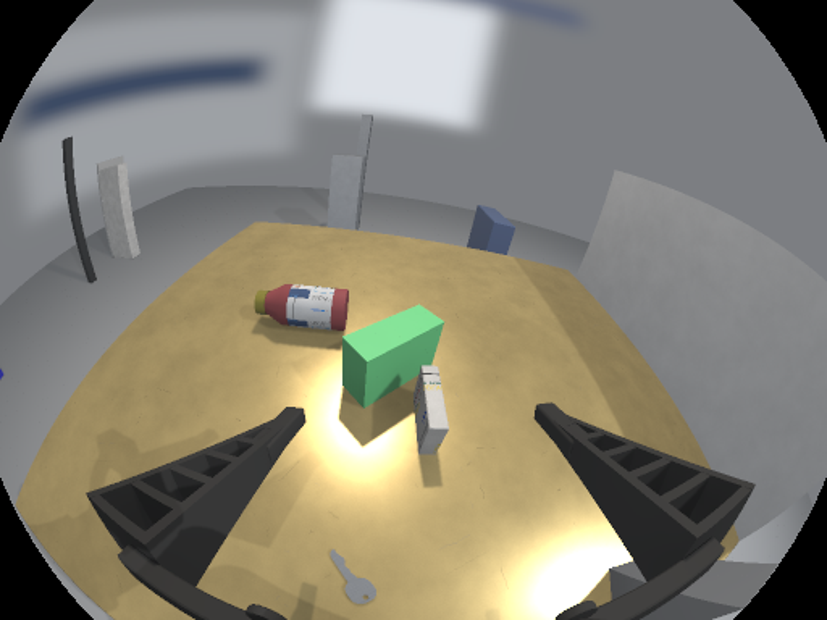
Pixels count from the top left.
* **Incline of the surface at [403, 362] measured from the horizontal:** 90 degrees
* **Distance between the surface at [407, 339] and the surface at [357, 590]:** 8.0 inches
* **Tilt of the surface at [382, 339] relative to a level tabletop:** 0 degrees
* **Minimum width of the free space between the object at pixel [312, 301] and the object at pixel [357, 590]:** 8.9 inches
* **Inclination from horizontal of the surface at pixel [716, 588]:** 60 degrees
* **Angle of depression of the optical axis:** 34 degrees
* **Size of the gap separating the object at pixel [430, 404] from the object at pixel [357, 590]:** 4.2 inches
